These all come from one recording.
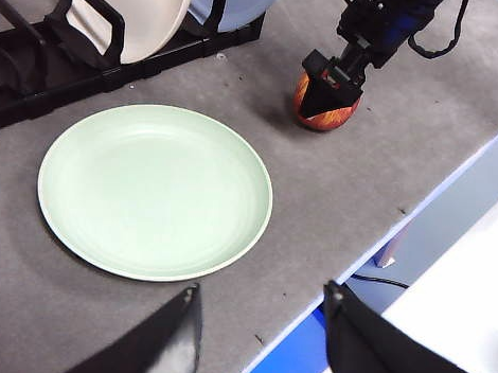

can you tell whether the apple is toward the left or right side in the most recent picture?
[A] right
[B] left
[A]
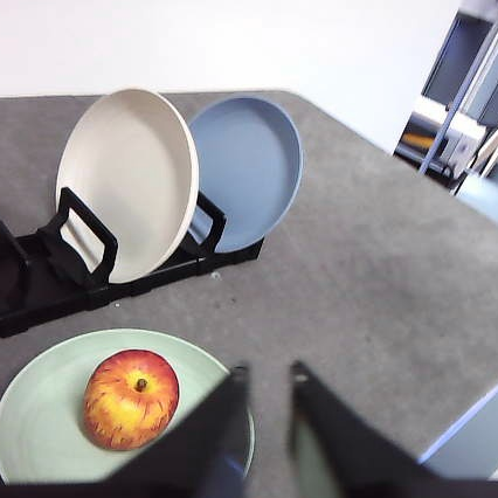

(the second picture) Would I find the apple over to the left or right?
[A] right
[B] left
[B]
